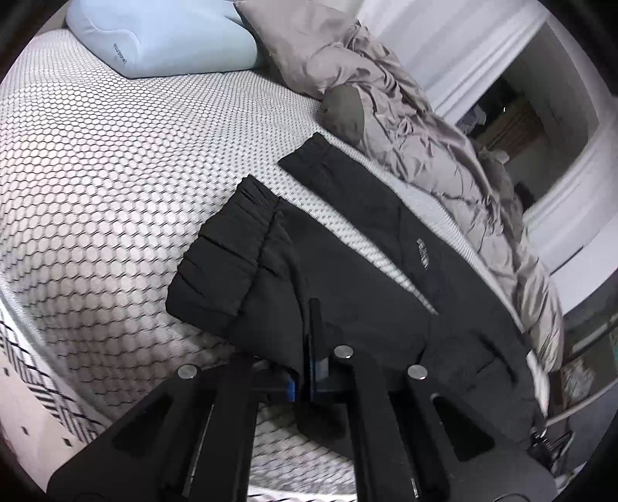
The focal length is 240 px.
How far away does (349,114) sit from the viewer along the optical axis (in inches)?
19.52

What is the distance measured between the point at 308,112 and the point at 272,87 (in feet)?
0.39

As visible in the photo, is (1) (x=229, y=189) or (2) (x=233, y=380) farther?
(1) (x=229, y=189)

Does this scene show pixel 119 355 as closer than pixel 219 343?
Yes

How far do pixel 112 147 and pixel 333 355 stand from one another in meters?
0.26

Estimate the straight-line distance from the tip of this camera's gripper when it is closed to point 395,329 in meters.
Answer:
0.15

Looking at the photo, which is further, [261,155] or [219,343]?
[261,155]

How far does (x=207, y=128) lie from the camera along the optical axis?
269 millimetres

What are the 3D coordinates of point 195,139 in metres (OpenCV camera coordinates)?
(-0.128, -0.128, 0.243)

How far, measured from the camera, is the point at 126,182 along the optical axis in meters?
0.16

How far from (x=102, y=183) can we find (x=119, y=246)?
0.07 metres

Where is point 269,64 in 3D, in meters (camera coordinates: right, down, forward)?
(-0.091, -0.514, 0.520)

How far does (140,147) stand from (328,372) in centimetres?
25.5

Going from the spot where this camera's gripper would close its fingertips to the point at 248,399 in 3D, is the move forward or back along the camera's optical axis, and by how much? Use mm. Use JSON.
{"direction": "back", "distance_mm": 74}

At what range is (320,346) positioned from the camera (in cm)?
8.4

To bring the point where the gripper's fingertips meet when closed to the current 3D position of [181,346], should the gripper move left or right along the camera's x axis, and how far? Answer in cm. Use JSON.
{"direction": "left", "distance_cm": 7.5}

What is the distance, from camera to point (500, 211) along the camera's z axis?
2.356ft

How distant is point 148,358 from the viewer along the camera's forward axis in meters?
0.11

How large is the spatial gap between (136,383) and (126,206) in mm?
132

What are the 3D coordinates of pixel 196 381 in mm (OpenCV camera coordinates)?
(-34, 44, 62)

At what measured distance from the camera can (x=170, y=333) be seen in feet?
0.41

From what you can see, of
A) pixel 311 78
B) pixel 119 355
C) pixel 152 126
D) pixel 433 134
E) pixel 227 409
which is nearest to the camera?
pixel 227 409

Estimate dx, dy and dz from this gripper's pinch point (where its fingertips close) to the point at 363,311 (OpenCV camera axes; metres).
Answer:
(0.060, 0.029, 0.088)

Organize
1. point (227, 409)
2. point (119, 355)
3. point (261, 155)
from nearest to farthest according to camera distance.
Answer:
point (227, 409)
point (119, 355)
point (261, 155)

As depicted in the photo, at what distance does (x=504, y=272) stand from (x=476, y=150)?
25.03 inches

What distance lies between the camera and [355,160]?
0.43 meters

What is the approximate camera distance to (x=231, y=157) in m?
0.26
